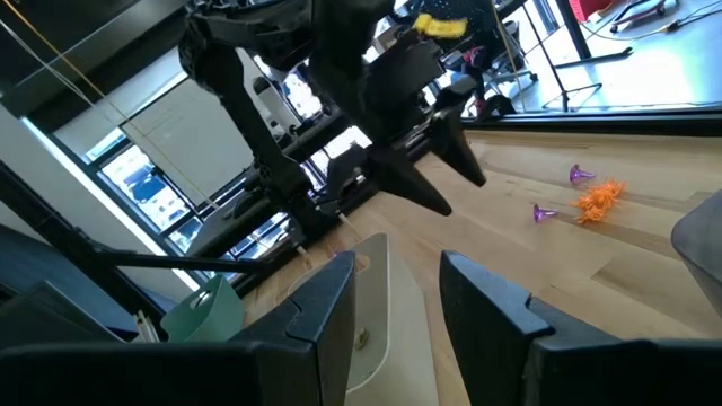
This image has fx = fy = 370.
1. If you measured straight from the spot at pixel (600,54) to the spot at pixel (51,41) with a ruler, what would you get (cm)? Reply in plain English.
The Euclidean distance from the spot at pixel (600,54) to the spot at pixel (51,41) measures 462.9cm.
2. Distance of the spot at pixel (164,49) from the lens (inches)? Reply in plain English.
From the viewpoint of this photo, the spot at pixel (164,49) is 132.7in away.
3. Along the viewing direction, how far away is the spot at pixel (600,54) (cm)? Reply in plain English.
The depth of the spot at pixel (600,54) is 289.7cm.
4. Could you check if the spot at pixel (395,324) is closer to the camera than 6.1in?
nope
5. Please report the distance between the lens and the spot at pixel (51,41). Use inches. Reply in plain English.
Seen from the camera, the spot at pixel (51,41) lies at a depth of 123.9in.
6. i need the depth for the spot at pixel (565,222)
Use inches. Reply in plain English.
The spot at pixel (565,222) is at a depth of 14.1in.
